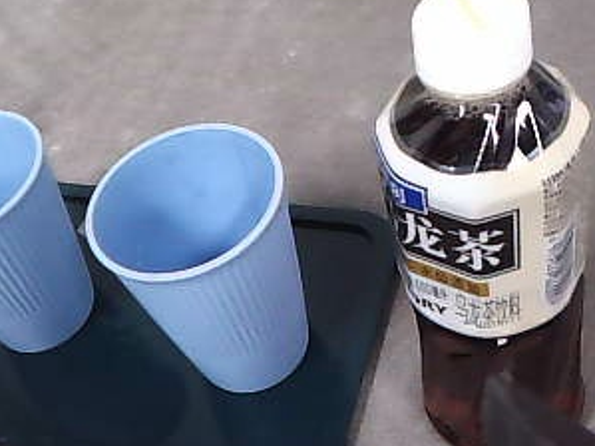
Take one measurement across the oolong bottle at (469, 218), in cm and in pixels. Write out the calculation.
True span ≈ 5.4 cm
Edge pixels: (391, 218), (580, 218)
Span in the image = 580 − 391 = 189 px
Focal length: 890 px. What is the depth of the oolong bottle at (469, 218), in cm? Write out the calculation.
Distance = focal length × true span ÷ span in the image = 890 × 5.4 ÷ 189 = 25.4 cm
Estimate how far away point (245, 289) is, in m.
0.345
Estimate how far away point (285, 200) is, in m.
0.352
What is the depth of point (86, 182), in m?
0.535
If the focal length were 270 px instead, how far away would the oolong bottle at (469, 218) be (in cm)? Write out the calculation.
Distance = focal length × true span ÷ span in the image = 270 × 5.4 ÷ 189 = 7.7 cm
